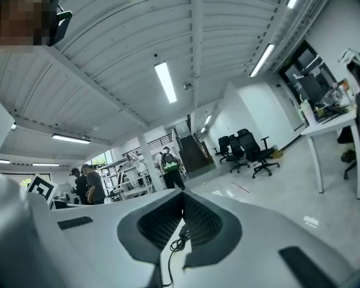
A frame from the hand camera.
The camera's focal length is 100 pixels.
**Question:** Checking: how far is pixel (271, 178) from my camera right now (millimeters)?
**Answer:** It's 1548 millimeters away.

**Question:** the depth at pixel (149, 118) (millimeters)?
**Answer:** 3579 millimeters or so.

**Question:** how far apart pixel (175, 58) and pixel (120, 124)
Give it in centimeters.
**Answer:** About 264.9 centimeters, straight-line.

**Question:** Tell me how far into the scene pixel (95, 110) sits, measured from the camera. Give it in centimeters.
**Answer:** Maybe 205.4 centimeters.

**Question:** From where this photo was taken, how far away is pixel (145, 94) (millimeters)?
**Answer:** About 2335 millimeters from the camera.

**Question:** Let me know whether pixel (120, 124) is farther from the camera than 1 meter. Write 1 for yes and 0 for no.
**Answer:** 1

